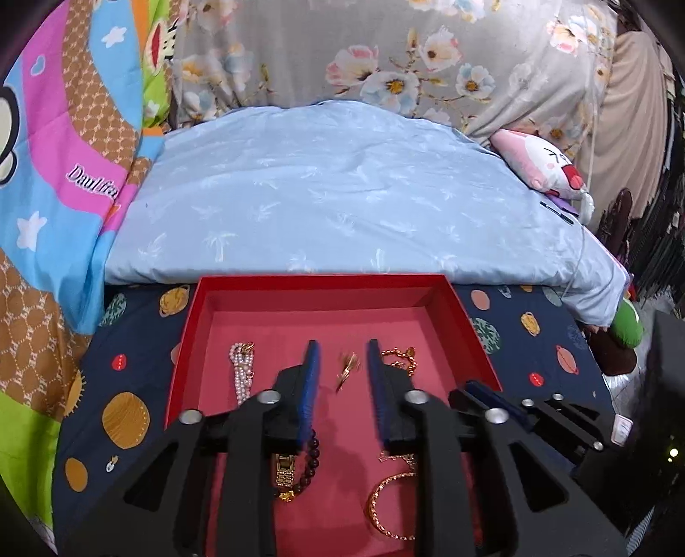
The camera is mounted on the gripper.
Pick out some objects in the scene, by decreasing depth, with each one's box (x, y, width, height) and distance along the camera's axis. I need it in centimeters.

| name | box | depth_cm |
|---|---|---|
| pink plush pillow | [490, 129, 104, 95] | 68.0 |
| red box | [166, 275, 335, 282] | 25.0 |
| gold chain bracelet | [381, 347, 36, 30] | 23.6 |
| black bead bracelet | [274, 429, 46, 73] | 13.3 |

